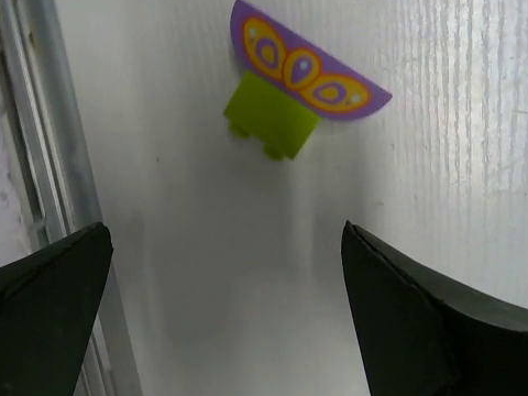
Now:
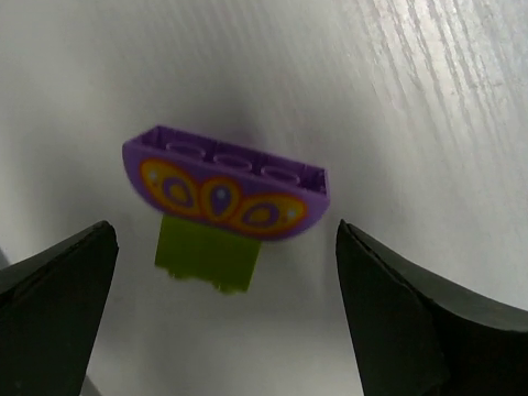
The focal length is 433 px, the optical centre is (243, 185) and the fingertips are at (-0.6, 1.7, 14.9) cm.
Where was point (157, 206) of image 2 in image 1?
[246, 60]
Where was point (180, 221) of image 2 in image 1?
[260, 80]
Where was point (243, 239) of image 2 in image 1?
[307, 111]
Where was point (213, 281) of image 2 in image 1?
[267, 143]
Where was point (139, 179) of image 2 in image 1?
[239, 32]
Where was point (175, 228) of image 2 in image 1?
[252, 86]
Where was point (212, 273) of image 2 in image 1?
[269, 136]
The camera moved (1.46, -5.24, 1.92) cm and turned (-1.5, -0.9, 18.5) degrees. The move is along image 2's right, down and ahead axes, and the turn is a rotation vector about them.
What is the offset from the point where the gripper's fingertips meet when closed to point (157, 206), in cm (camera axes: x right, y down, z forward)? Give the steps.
In image 1: (246, 60)
Lens distortion: small
Corrected for the turn = (246, 60) rotated by (1.5, 0.9, -18.5) degrees = (211, 52)
Disparity in y = 52 - 206 = -154 px
Pixels from centre = 52 - 185 = -133 px
Depth = (focal length × move down - pixels from centre × move ahead) / disparity = (433 × (-5.24) - (-133) × 1.92) / (-154) = (-2268.92 - (-255.36)) / (-154) = -2013.56 / (-154) = 13.1 cm
Right of the camera = (x - centre x) × depth / focal length = (157 - 243) × 13.1 / 433 = -2.6 cm
Down from the camera = (y - centre y) × depth / focal length = (206 - 185) × 13.1 / 433 = 0.6 cm
Offset = (right, down, depth) - fingertips = (-2.6, 0.6, 13.1) - (-0.6, 1.7, 14.9) = (-2.0, -1.1, -1.8) cm
Between the fingers? no
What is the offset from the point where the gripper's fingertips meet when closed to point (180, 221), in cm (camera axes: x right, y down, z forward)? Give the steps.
In image 1: (260, 80)
Lens distortion: small
Corrected for the turn = (260, 80) rotated by (1.5, 0.9, -18.5) degrees = (231, 67)
Disparity in y = 67 - 221 = -154 px
Pixels from centre = 67 - 185 = -118 px
Depth = (focal length × move down - pixels from centre × move ahead) / disparity = (433 × (-5.24) - (-118) × 1.92) / (-154) = (-2268.92 - (-226.56)) / (-154) = -2042.36 / (-154) = 13.3 cm
Right of the camera = (x - centre x) × depth / focal length = (180 - 243) × 13.3 / 433 = -1.9 cm
Down from the camera = (y - centre y) × depth / focal length = (221 - 185) × 13.3 / 433 = 1.1 cm
Offset = (right, down, depth) - fingertips = (-1.9, 1.1, 13.3) - (-0.6, 1.7, 14.9) = (-1.3, -0.6, -1.6) cm
Between the fingers? maybe
